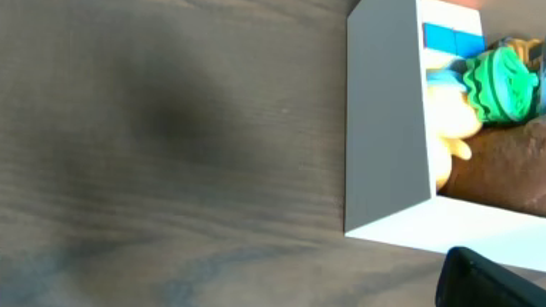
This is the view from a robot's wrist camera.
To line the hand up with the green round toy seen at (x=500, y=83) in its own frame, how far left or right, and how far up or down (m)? 0.192 m to the right, 0.047 m down
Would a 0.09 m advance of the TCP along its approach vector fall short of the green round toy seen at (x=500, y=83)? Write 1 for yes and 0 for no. 1
